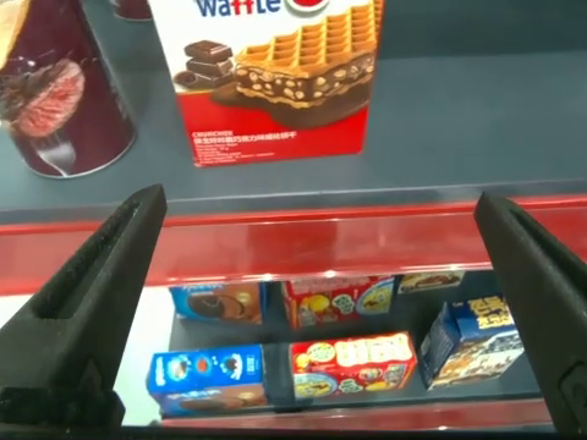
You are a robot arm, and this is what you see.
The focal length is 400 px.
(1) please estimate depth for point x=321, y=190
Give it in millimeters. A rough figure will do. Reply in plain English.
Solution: About 213mm.
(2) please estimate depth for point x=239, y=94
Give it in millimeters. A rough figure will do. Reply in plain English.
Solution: About 194mm.
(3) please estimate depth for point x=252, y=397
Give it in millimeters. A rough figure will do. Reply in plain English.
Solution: About 486mm.
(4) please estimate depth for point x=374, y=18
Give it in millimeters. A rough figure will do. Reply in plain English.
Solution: About 173mm.
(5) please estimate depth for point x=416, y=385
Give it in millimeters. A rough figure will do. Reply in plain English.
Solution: About 528mm.
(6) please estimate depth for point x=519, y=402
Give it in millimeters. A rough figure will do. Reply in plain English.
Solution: About 515mm.
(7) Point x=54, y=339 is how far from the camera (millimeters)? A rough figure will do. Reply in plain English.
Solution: 74mm from the camera.
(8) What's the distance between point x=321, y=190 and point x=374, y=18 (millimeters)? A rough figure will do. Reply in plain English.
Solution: 84mm
